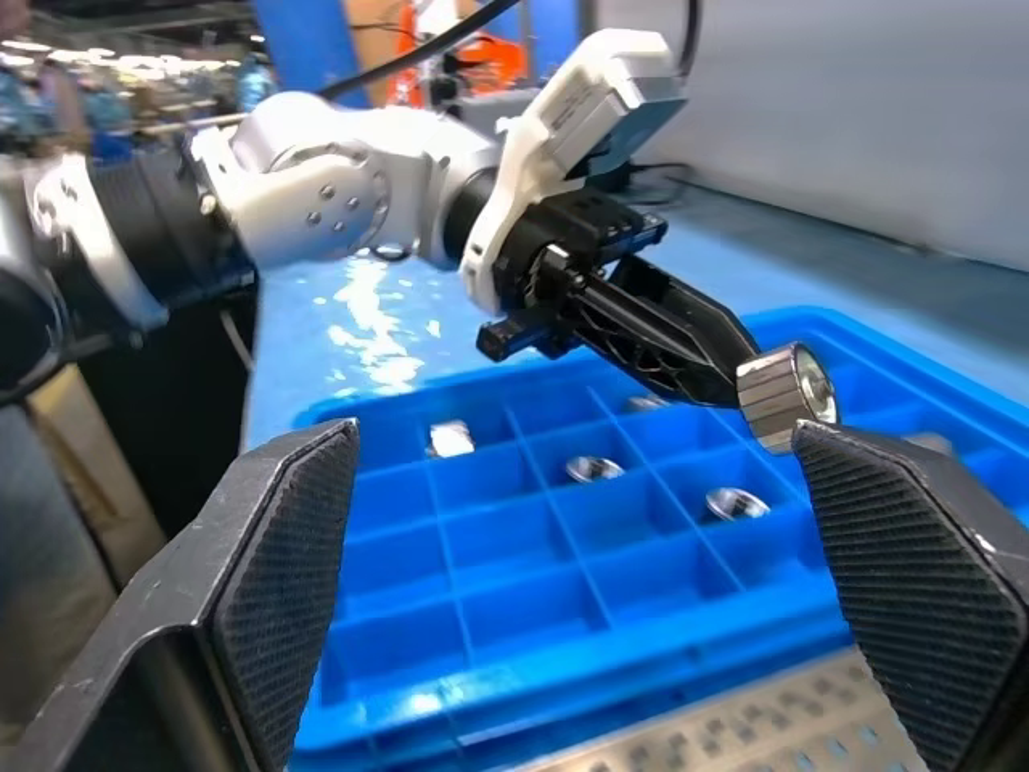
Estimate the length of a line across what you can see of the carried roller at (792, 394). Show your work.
True size ≈ 2.8 cm
Edge pixels: (745, 418), (827, 377)
Size in pixels = sqrt((827 - 745)^2 + (418 - 377)^2) = 92 px
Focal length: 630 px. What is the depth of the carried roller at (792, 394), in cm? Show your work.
Depth = focal length * true size / size in pixels = 630 * 2.8 / 92 = 19.2 cm
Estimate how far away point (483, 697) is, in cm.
18.8
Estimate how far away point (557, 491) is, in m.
0.292
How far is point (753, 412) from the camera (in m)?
0.191
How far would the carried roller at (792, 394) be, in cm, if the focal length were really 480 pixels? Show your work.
Depth = focal length * true size / size in pixels = 480 * 2.8 / 92 = 14.6 cm
